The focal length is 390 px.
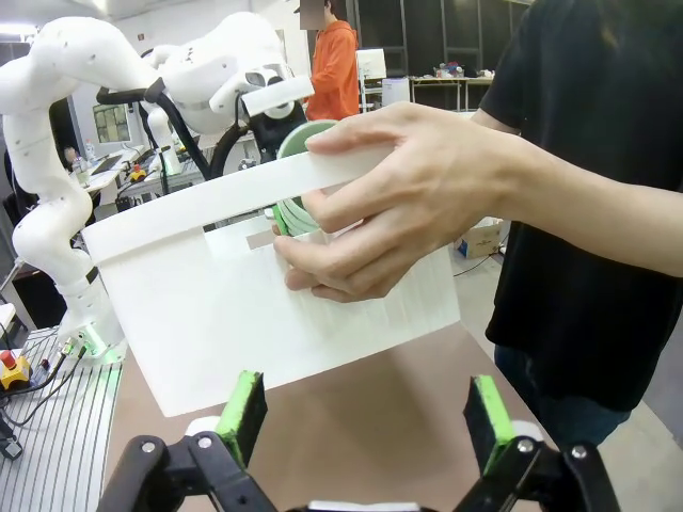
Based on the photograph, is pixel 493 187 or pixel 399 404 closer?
pixel 493 187

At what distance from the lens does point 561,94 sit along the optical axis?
1.251 feet

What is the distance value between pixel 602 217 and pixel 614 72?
0.762 feet

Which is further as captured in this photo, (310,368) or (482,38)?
(482,38)

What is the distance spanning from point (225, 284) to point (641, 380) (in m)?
0.580

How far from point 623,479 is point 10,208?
392.5cm

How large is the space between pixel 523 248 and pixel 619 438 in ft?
4.476

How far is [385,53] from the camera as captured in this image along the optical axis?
5.127 meters

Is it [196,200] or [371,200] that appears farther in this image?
[196,200]

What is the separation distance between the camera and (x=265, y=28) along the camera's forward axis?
1.534 feet

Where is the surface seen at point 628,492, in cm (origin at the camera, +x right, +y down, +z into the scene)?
(110.9, 87.0, 99.6)

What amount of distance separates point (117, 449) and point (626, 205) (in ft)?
2.179

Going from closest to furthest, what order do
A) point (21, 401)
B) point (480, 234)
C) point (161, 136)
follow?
1. point (21, 401)
2. point (161, 136)
3. point (480, 234)

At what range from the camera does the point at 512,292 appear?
1.908 feet

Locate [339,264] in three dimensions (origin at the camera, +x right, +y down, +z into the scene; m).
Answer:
(-0.001, -0.002, 0.219)

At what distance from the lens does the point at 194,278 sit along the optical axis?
0.254 metres

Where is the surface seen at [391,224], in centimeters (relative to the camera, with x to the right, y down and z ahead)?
(2.8, -2.4, 21.5)

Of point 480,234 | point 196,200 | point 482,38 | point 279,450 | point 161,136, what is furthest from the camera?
point 482,38

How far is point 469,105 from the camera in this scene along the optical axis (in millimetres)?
5922

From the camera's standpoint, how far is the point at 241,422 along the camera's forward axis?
0.358ft

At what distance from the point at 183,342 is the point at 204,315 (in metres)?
0.028

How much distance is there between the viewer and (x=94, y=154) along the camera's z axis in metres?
2.750

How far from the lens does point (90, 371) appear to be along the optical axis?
0.780 meters
